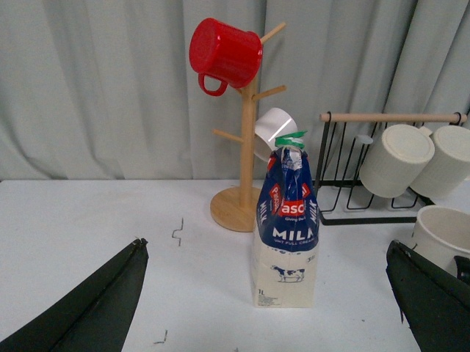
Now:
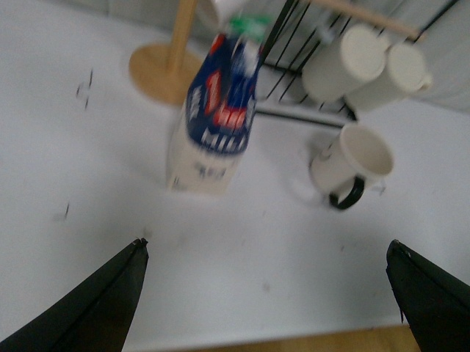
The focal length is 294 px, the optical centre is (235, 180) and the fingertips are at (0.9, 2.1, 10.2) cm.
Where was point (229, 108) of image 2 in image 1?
[289, 201]
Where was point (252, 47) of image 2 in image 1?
[295, 152]
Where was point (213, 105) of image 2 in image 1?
[277, 206]
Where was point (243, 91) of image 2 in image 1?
[295, 183]
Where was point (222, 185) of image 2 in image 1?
[306, 291]
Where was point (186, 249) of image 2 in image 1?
out of view
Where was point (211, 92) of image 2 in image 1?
[275, 199]
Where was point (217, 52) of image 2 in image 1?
[272, 168]
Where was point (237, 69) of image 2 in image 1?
[287, 169]
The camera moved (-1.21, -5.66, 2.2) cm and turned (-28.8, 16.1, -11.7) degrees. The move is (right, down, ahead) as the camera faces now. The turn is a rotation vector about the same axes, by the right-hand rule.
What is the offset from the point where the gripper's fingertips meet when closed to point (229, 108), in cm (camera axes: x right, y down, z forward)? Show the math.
Match in image 1: (289, 201)
Lens distortion: small
Without the rotation = (289, 201) rotated by (28.8, -16.1, 11.7) degrees = (216, 48)
Shift in y = 48 - 108 = -60 px
Pixels from centre = 48 - 180 = -132 px
Depth = (focal length × move down - pixels from centre × move ahead) / shift = (294 × (-5.66) - (-132) × 2.2) / (-60) = (-1664.04 - (-290.4)) / (-60) = -1373.64 / (-60) = 22.9 cm
Right of the camera = (x - centre x) × depth / focal length = (229 - 235) × 22.9 / 294 = -0.5 cm
Down from the camera = (y - centre y) × depth / focal length = (108 - 180) × 22.9 / 294 = -5.6 cm
Offset = (right, down, depth) - fingertips = (-0.5, -5.6, 22.9) - (0.9, 2.1, 10.2) = (-1.4, -7.7, 12.7) cm
Is that point where the fingertips would close? no
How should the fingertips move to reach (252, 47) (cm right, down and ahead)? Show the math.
Match in image 1: (295, 152)
Lens distortion: small
Without the rotation = (295, 152) rotated by (28.8, -16.1, 11.7) degrees = (236, -10)
Shift in y = -10 - 47 = -57 px
Pixels from centre = -10 - 180 = -190 px
Depth = (focal length × move down - pixels from centre × move ahead) / shift = (294 × (-5.66) - (-190) × 2.2) / (-57) = (-1664.04 - (-418)) / (-57) = -1246.04 / (-57) = 21.9 cm
Right of the camera = (x - centre x) × depth / focal length = (252 - 235) × 21.9 / 294 = 1.3 cm
Down from the camera = (y - centre y) × depth / focal length = (47 - 180) × 21.9 / 294 = -9.9 cm
Offset = (right, down, depth) - fingertips = (1.3, -9.9, 21.9) - (0.9, 2.1, 10.2) = (0.4, -12.0, 11.7) cm
Is that point where the fingertips would close? no
